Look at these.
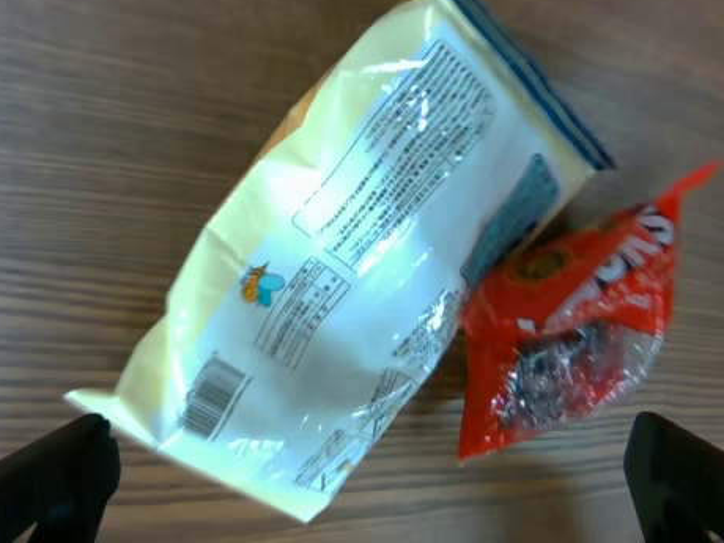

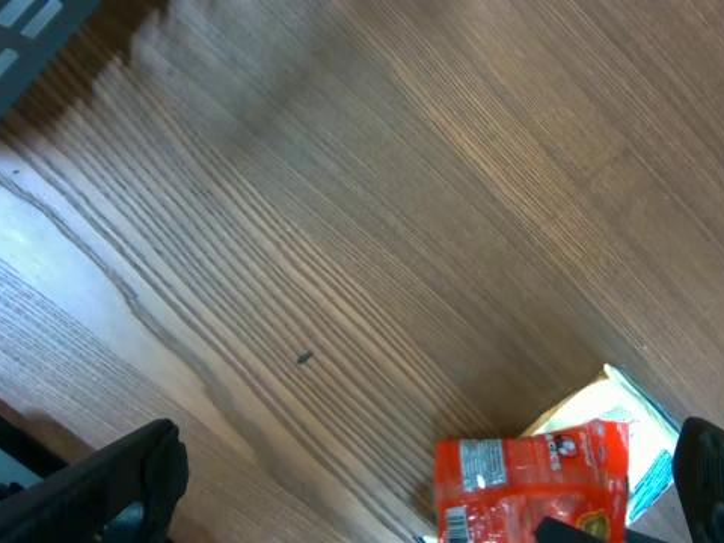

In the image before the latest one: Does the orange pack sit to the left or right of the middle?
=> right
